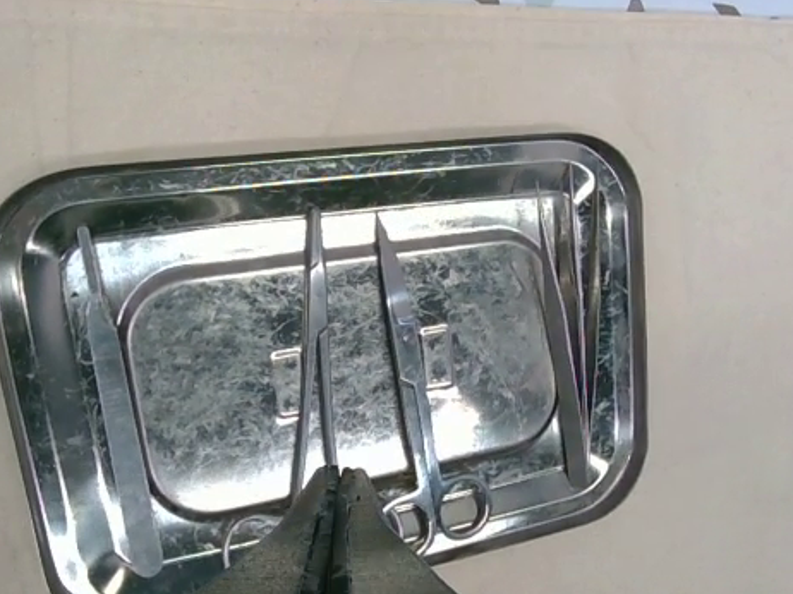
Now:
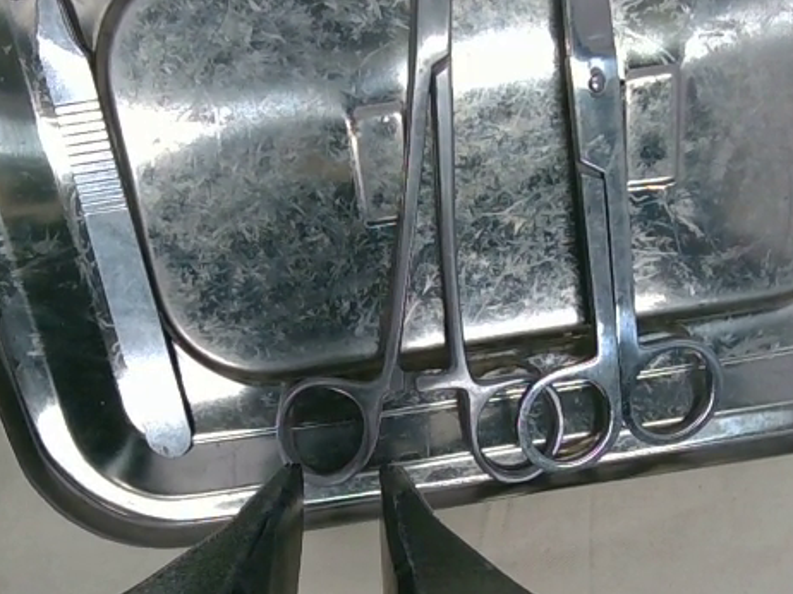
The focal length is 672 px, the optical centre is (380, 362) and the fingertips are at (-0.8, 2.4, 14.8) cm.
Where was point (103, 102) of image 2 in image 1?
[123, 354]
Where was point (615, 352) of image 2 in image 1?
[429, 485]
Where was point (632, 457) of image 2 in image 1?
[445, 550]
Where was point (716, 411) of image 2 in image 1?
[491, 517]
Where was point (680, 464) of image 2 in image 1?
[474, 551]
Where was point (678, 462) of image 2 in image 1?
[473, 550]
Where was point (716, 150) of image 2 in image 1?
[472, 368]
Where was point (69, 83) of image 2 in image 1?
[102, 344]
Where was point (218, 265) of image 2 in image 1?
[188, 446]
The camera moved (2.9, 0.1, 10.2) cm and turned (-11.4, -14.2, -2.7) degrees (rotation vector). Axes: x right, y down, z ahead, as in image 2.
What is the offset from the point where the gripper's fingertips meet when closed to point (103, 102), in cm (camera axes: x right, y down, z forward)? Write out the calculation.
Match in image 1: (123, 354)
Lens distortion: small
With the camera's turn undone = (123, 354) rotated by (11.4, 14.2, 2.7) degrees = (301, 214)
Shift in x = 301 - 103 = 198 px
Pixels from centre = 301 - 380 = -79 px
Depth = (focal length · move right - pixels from centre · move ahead) / shift = (672 · 2.9 - (-79) · 10.2) / 198 = (1948.8 - (-805.8)) / 198 = 2754.6 / 198 = 13.9 cm
Right of the camera = (x - centre x) · depth / focal length = (103 - 380) · 13.9 / 672 = -5.7 cm
Down from the camera = (y - centre y) · depth / focal length = (102 - 362) · 13.9 / 672 = -5.4 cm
Offset = (right, down, depth) - fingertips = (-5.7, -5.4, 13.9) - (-0.8, 2.4, 14.8) = (-4.9, -7.8, -0.9) cm
Between the fingers? no
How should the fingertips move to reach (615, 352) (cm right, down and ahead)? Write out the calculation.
Match in image 1: (429, 485)
Lens distortion: small
With the camera's turn undone = (429, 485) rotated by (11.4, 14.2, 2.7) degrees = (598, 358)
Shift in x = 598 - 615 = -17 px
Pixels from centre = 598 - 380 = 218 px
Depth = (focal length · move right - pixels from centre · move ahead) / shift = (672 · 2.9 - 218 · 10.2) / (-17) = (1948.8 - 2223.6) / (-17) = -274.8 / (-17) = 16.2 cm
Right of the camera = (x - centre x) · depth / focal length = (615 - 380) · 16.2 / 672 = 5.7 cm
Down from the camera = (y - centre y) · depth / focal length = (352 - 362) · 16.2 / 672 = -0.2 cm
Offset = (right, down, depth) - fingertips = (5.7, -0.2, 16.2) - (-0.8, 2.4, 14.8) = (6.5, -2.6, 1.4) cm
Between the fingers? no
